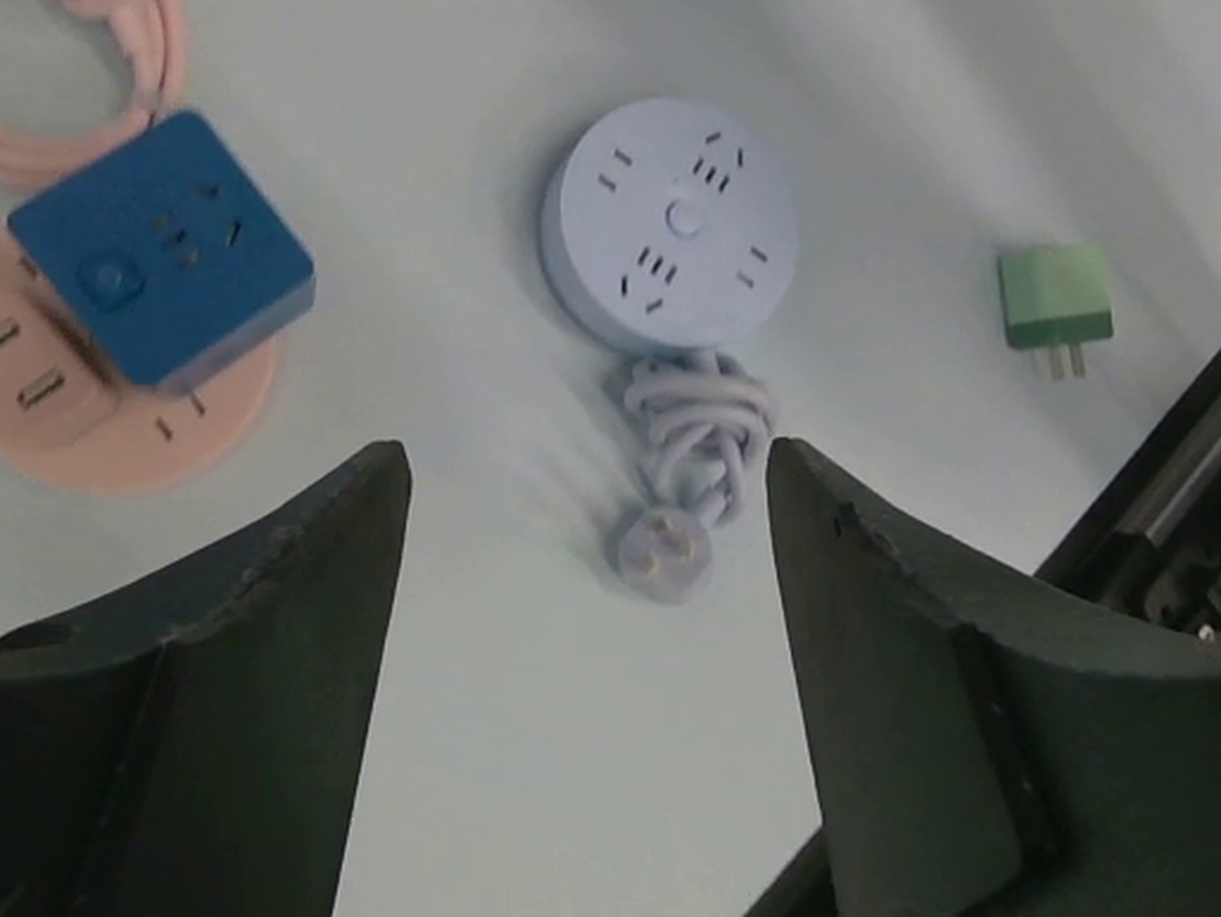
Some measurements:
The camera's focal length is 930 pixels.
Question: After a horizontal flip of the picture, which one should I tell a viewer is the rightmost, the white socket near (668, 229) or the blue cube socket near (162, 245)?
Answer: The blue cube socket.

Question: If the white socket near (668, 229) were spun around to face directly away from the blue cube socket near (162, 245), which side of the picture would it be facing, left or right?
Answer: Right.

